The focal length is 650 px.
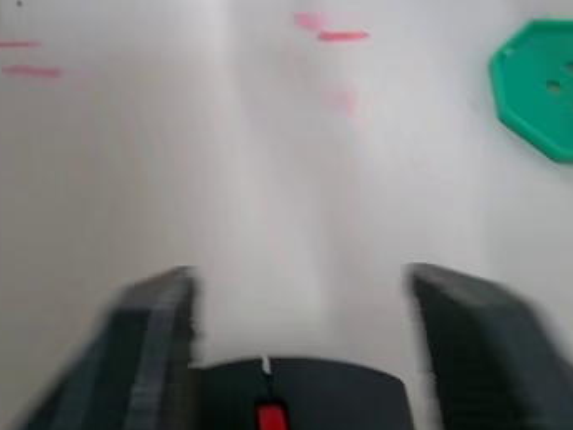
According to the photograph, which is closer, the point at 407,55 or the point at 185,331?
the point at 185,331

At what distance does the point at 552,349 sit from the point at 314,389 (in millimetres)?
54

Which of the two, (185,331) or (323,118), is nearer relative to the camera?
(185,331)

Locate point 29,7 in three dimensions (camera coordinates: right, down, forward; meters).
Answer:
(-0.078, -0.063, 0.194)

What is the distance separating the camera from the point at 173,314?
0.249 ft

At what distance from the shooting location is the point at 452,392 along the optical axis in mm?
82

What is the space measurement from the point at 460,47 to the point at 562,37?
0.028m

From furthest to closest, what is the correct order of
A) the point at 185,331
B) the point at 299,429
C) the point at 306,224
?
the point at 306,224 → the point at 299,429 → the point at 185,331

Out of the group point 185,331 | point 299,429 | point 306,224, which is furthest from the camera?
point 306,224

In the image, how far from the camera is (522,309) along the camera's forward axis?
7.9cm

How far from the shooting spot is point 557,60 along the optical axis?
18.6 centimetres

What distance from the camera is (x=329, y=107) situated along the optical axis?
183 mm

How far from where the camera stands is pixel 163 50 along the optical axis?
0.188 m

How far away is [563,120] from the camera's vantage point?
177 millimetres

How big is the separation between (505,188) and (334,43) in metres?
0.064

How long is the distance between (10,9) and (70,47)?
0.025m

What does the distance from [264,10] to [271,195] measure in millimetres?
63

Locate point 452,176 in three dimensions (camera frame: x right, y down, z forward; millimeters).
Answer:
(43, -10, 174)

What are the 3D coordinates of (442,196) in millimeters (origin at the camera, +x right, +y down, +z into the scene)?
(40, -4, 171)

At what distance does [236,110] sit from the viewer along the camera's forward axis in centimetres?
18.0

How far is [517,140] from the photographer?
179 mm

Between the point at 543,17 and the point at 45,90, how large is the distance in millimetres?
147

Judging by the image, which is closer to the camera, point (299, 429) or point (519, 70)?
point (299, 429)
